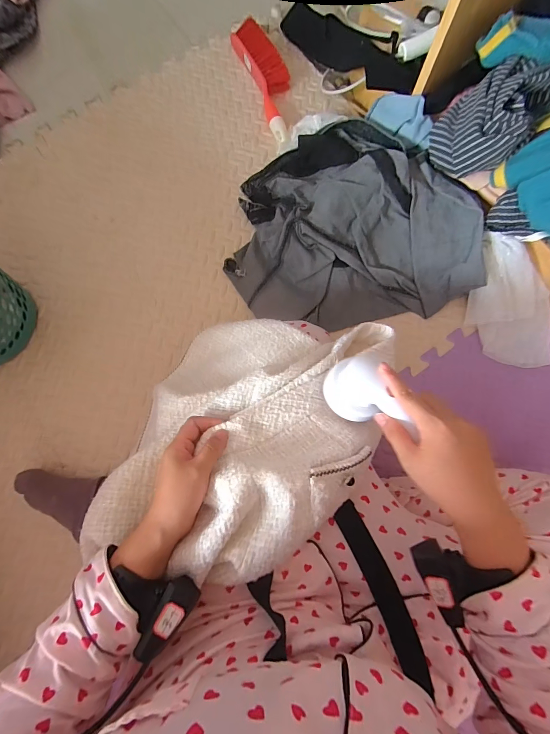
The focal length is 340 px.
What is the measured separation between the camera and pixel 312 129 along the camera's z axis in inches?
27.83

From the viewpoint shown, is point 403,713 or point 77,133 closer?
point 403,713

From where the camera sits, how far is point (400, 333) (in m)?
0.644

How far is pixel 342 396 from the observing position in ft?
1.319

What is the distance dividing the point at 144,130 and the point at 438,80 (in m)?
0.592

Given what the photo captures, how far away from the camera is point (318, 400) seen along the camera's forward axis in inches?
16.55

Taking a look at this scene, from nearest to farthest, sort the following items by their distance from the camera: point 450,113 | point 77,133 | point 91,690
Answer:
point 91,690 < point 450,113 < point 77,133

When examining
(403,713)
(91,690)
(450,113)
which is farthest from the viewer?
(450,113)

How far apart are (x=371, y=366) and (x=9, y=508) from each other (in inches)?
25.49

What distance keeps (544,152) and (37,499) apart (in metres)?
0.916

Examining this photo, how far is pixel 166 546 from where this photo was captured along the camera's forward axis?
0.336m

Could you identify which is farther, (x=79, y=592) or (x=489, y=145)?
(x=489, y=145)

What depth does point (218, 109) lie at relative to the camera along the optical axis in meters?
0.754

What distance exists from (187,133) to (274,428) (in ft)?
2.294

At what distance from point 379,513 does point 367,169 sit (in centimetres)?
57.4

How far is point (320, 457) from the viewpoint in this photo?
37.3 centimetres

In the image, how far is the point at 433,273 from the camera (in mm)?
626

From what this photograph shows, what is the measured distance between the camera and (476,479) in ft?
0.970

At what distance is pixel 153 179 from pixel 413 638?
0.877 meters

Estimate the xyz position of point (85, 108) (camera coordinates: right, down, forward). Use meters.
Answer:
(-0.432, -0.589, 0.767)

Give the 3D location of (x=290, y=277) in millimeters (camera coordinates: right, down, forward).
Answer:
(29, -169, 635)

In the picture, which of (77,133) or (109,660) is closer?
(109,660)

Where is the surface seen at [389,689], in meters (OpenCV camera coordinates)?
(0.080, 0.224, 0.234)
